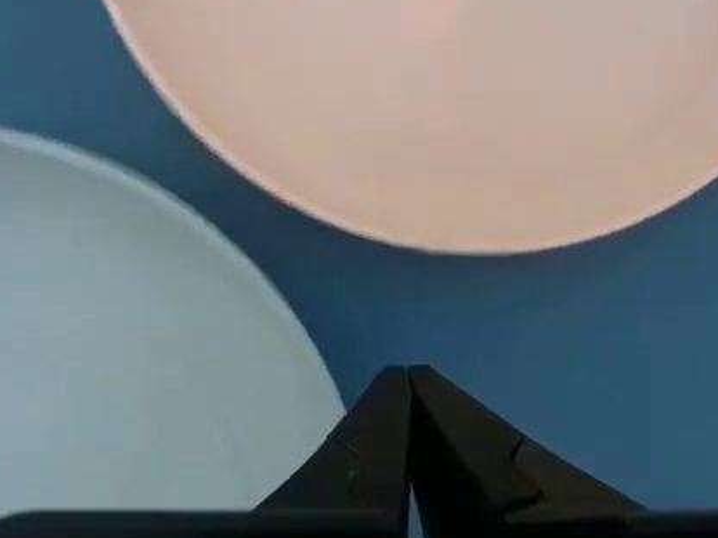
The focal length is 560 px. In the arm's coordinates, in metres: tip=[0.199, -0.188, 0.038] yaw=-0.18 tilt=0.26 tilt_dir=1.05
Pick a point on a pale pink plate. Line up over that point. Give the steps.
Pale pink plate: at (470, 115)
Spot straight below the gripper: (372, 348)
Error right in the image ≈ 0.023 m
Error up in the image ≈ 0.062 m
Image right, in the arm's axes = (cos(yaw), sin(yaw)) = (cos(-0.18), sin(-0.18)) = (0.984, -0.179)
Image up, in the arm's axes = (-sin(yaw), cos(yaw)) = (0.179, 0.984)
Move = error right · image right + error up · image up = 0.023 · (0.984, -0.179) + 0.062 · (0.179, 0.984) = (0.034, 0.057) m
Goal = tip + move = (0.199, -0.188) + (0.034, 0.057) = (0.233, -0.131) m
Length of the move = √(0.034² + 0.057²) = 0.066 m
Lined up already (within 0.02 m)? 0.066 ≥ 0.02, so no
